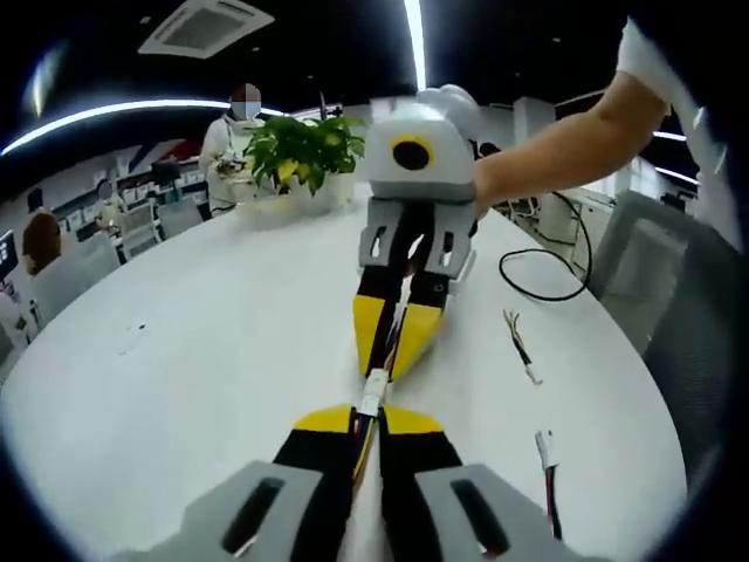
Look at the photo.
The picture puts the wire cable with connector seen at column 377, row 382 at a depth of 13.5 cm.
